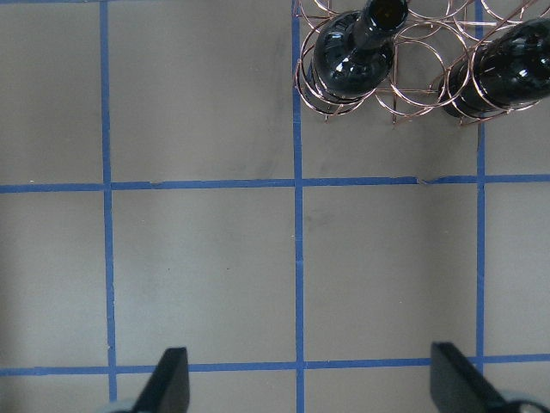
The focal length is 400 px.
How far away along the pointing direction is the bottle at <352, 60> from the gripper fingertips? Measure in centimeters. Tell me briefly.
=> The bottle at <352, 60> is 18.2 cm ahead.
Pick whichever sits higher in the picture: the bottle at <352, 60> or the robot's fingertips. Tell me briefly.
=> In the picture, the bottle at <352, 60> appears higher than the robot's fingertips.
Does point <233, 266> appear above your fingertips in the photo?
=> Yes.
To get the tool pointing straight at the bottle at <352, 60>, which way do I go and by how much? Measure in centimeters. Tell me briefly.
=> It needs 5.0 cm right and 16.3 cm up.
